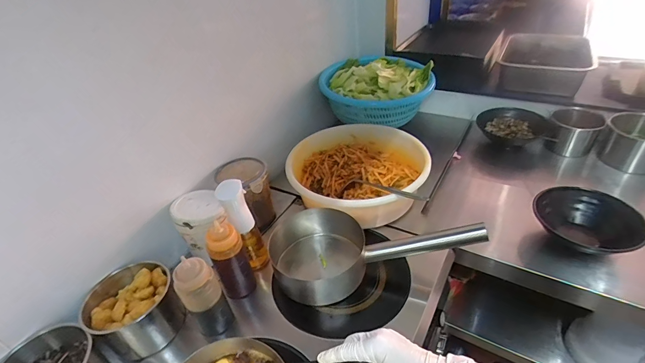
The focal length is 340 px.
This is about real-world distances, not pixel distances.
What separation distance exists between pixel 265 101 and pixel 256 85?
78mm

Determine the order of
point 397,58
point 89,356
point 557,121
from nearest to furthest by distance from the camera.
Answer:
point 89,356 < point 557,121 < point 397,58

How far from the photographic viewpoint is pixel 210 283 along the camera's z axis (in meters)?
0.597

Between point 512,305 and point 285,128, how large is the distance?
1109 mm

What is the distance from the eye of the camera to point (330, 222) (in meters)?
0.827

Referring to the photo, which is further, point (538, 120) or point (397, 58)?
point (397, 58)

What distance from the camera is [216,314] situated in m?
0.665

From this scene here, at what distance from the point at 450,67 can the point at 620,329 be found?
893mm

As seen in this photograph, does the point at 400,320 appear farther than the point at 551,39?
No

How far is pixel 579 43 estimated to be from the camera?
1507 millimetres

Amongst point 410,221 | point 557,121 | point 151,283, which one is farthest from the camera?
point 557,121

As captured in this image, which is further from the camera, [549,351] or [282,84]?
[282,84]

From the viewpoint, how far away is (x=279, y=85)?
145.9 centimetres

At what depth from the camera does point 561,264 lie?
70.9 centimetres

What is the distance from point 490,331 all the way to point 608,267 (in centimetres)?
38.8

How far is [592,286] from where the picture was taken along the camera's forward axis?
2.181ft

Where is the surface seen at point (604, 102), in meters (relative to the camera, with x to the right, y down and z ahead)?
(0.887, -0.247, 1.075)

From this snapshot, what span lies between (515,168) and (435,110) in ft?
1.274

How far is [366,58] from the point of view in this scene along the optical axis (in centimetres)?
134.6

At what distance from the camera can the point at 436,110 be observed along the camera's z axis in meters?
1.349

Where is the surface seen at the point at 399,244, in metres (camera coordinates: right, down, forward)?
(0.158, 0.129, 0.703)

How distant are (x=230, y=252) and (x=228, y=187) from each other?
0.126 meters

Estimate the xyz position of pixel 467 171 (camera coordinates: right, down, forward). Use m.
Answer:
(0.446, -0.032, 1.056)
